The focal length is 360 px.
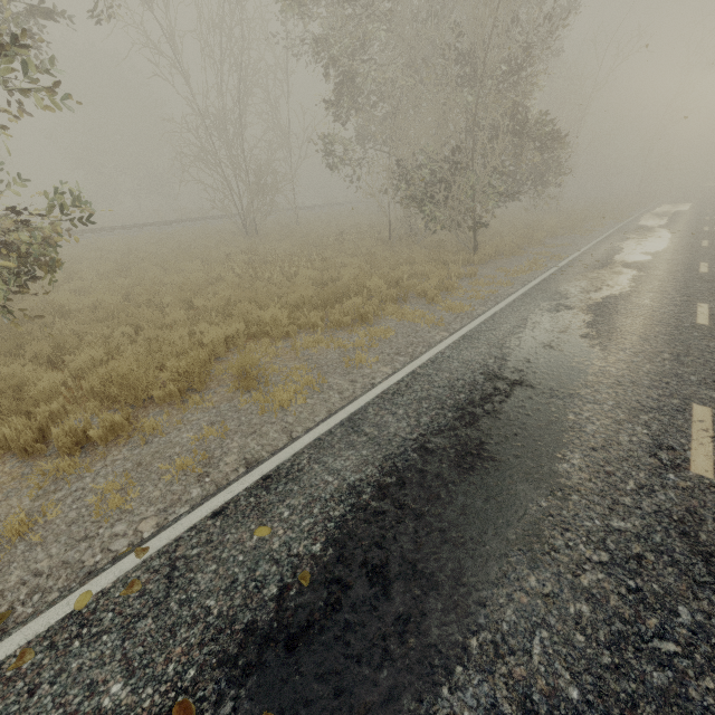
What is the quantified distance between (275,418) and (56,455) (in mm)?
2767

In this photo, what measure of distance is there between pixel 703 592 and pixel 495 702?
5.72 feet

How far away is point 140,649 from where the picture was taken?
242cm

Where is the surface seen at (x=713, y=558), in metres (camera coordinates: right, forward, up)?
(2.74, 2.75, -1.54)

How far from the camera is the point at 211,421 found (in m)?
5.10

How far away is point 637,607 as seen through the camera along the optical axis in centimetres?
246

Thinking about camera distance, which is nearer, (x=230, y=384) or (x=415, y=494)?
(x=415, y=494)

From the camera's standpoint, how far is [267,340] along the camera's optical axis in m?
7.34

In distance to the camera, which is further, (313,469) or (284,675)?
(313,469)

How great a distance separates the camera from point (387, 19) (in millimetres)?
13133

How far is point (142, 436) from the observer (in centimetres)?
469

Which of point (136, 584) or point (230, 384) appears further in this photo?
point (230, 384)

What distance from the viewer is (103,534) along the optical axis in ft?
11.5

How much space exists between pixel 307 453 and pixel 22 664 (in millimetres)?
2604

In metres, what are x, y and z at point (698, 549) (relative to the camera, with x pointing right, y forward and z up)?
(2.69, 2.82, -1.51)

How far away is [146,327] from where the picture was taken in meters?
8.27

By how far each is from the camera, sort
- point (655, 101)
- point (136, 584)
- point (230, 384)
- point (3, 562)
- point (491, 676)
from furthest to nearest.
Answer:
point (655, 101)
point (230, 384)
point (3, 562)
point (136, 584)
point (491, 676)

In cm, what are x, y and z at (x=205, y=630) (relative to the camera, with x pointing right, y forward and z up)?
(-106, 250, -191)

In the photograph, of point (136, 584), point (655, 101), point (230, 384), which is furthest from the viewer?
point (655, 101)

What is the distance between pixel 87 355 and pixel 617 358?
29.9 ft

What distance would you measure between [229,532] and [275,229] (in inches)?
939

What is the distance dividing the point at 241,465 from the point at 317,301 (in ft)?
20.1
